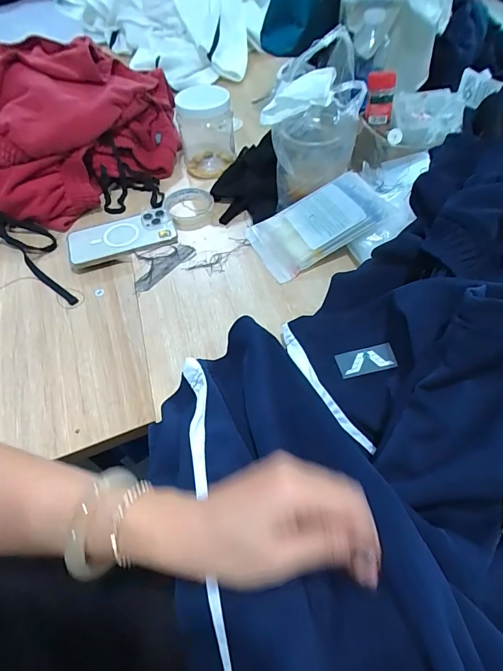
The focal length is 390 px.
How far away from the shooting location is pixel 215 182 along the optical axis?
68.9 cm

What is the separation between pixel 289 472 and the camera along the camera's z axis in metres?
0.245

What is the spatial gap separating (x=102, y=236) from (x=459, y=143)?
19.07 inches

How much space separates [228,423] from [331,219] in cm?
29.8

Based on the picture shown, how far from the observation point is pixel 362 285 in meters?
0.427

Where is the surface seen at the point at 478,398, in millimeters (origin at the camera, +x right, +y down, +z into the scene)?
(178, 50, 303)

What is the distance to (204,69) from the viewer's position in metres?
0.938

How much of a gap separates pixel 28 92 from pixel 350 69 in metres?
0.472

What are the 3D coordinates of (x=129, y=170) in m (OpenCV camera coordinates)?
(-0.217, -0.294, 0.691)

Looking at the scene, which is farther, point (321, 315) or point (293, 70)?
point (293, 70)

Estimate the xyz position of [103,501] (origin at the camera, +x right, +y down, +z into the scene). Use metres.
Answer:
(-0.102, 0.114, 0.267)

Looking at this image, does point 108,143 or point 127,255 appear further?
point 108,143

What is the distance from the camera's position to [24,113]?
0.589 meters

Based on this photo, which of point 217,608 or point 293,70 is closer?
point 217,608

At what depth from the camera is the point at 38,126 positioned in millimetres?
596

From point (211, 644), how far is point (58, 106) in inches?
27.97

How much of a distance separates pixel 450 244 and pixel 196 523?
1.011ft

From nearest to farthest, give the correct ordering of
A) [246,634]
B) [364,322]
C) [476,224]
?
[246,634], [476,224], [364,322]

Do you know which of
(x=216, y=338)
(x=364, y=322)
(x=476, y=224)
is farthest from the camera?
(x=216, y=338)

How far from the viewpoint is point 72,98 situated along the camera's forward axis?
604 mm

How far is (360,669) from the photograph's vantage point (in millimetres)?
250

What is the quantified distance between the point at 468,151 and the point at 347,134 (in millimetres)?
186

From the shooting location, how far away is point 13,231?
636 mm
